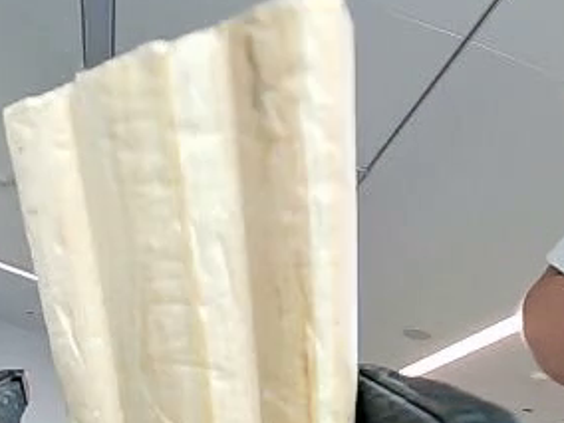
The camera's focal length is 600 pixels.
Estimate depth: point 296,159. I need it in centimeters. -> 8.5 cm
Measure the straight-line distance from point 132,223 to point 169,106. I need it in centimeters. -> 1.7 cm
Are the camera and point 151,398 separated by more than 5 cm? Write 1 for yes and 0 for no. -> 1
What is the direct line distance between point 145,201 and point 306,197 (centimeters)? -> 2.2 cm
Please tell me the depth of point 282,90 as seen from the camera. I need it in centimeters. -> 8.5 cm
Less than 3.8 cm from the camera: is that where point 132,223 is? Write 1 for yes and 0 for no. -> 0
